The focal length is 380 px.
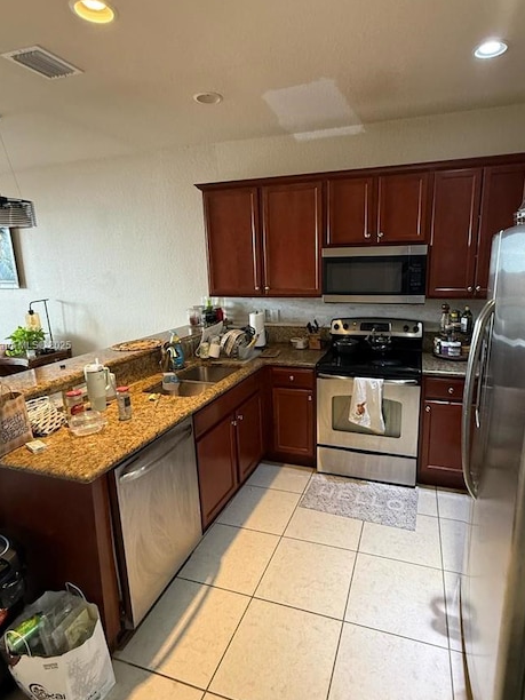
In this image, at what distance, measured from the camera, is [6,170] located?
4448mm

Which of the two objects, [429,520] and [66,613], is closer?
[66,613]

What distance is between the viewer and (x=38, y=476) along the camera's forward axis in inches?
62.8

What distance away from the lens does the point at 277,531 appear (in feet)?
7.82

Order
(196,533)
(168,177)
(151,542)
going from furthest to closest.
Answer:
(168,177) → (196,533) → (151,542)

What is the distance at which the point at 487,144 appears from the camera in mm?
2730

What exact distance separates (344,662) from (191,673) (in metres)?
0.63

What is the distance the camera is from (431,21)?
169 cm

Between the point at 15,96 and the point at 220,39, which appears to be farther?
the point at 15,96

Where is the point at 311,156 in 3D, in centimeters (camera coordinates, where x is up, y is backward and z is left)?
(165, -322, -43)

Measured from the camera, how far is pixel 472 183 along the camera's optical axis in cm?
252

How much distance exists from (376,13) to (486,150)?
5.29 ft

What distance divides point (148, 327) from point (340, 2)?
3300mm

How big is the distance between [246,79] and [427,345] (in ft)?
7.43

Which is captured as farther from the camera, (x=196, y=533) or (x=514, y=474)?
(x=196, y=533)

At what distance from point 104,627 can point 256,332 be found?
2.15 m

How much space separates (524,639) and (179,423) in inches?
60.3

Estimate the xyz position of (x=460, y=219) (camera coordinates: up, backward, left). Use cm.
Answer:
(92, -258, -139)

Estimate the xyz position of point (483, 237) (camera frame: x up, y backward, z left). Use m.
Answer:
(0.78, -2.55, -1.54)

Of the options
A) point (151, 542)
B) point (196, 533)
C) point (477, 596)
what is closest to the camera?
point (477, 596)

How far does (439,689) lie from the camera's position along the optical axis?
4.83 ft

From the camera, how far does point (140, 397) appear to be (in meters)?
2.27

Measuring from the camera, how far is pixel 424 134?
2.86m
